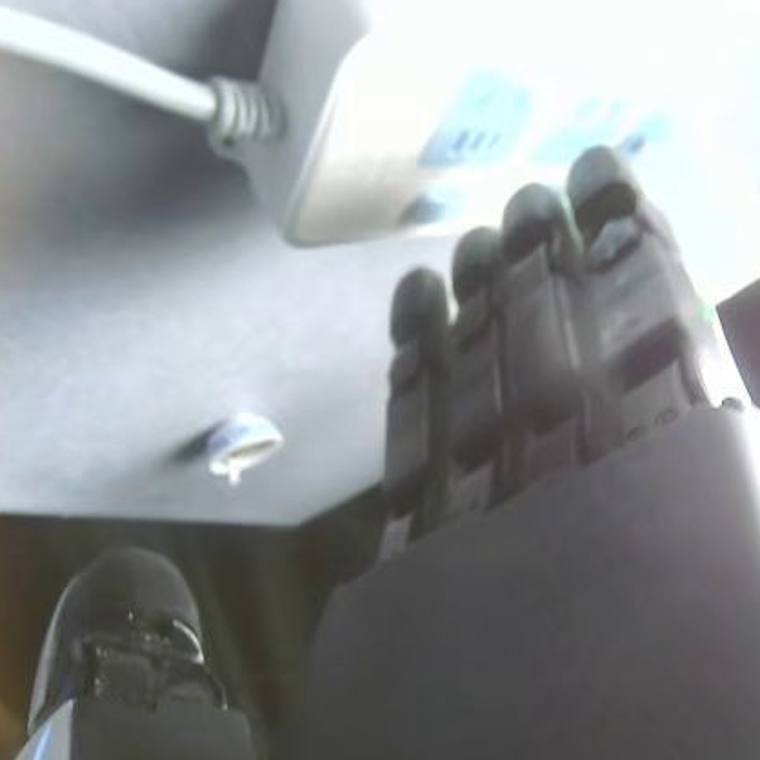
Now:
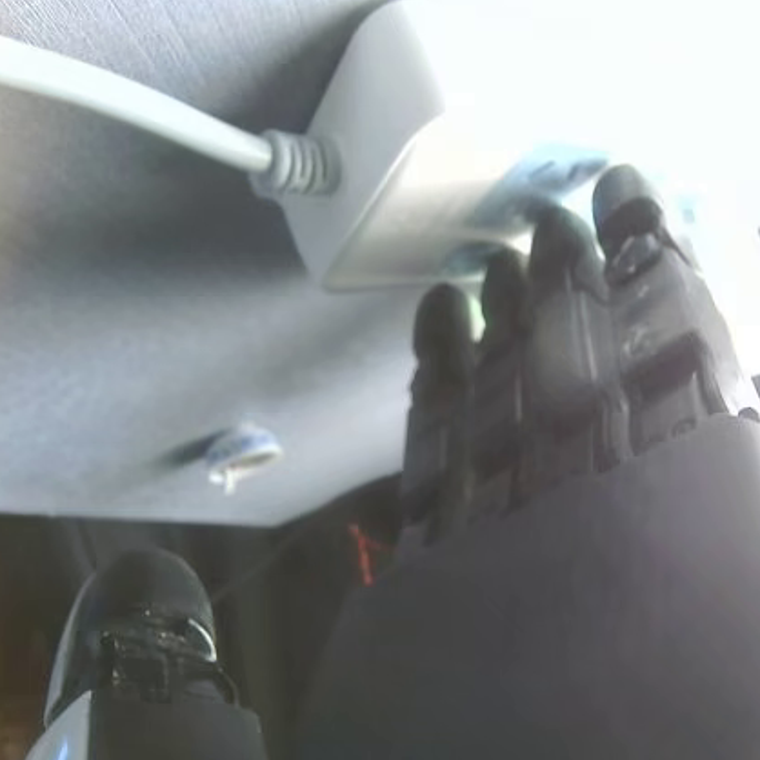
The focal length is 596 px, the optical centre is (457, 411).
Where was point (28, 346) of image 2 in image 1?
[11, 332]
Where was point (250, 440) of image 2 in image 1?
[248, 429]
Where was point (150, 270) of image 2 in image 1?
[119, 247]
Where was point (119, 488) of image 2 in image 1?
[127, 484]
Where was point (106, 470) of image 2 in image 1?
[111, 465]
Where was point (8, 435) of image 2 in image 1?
[6, 429]
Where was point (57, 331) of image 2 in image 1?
[37, 316]
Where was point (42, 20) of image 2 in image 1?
out of view
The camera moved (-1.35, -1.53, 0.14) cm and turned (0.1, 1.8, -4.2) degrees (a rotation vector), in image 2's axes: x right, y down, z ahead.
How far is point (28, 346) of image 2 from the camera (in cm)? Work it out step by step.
In image 1: (11, 332)
Lens distortion: small
With the camera's turn undone = (11, 332) rotated by (-0.1, -1.8, 4.2) degrees = (-12, 297)
Parallax in y = 297 − 346 = -49 px
Pixels from centre = 297 − 411 = -114 px
Depth = (focal length × move down − pixels from centre × move ahead) / parallax = (596 × (-1.53) − (-114) × 0.14) / (-49) = (-911.88 − (-15.96)) / (-49) = -895.92 / (-49) = 18.3 cm
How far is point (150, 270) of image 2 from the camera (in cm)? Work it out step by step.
In image 1: (119, 247)
Lens distortion: small
With the camera's turn undone = (119, 247) rotated by (-0.1, -1.8, 4.2) degrees = (107, 220)
Parallax in y = 220 − 270 = -50 px
Pixels from centre = 220 − 411 = -191 px
Depth = (focal length × move down − pixels from centre × move ahead) / parallax = (596 × (-1.53) − (-191) × 0.14) / (-50) = (-911.88 − (-26.74)) / (-50) = -885.14 / (-50) = 17.7 cm
